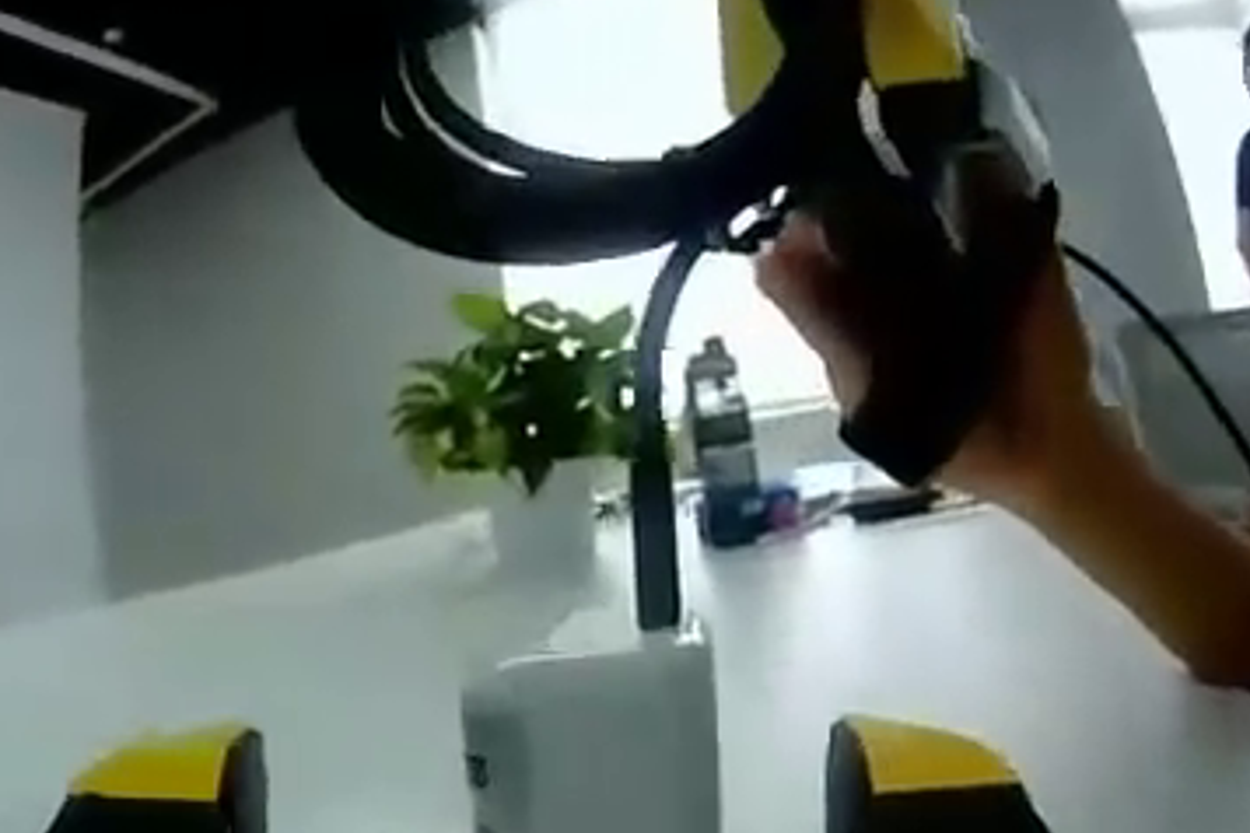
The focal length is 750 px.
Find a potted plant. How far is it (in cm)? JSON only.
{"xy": [530, 404], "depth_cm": 89.6}
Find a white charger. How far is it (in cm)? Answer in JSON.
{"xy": [589, 736], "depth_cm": 8.6}
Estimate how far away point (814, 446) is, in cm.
211.1
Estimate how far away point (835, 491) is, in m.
1.032
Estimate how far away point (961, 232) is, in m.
0.150
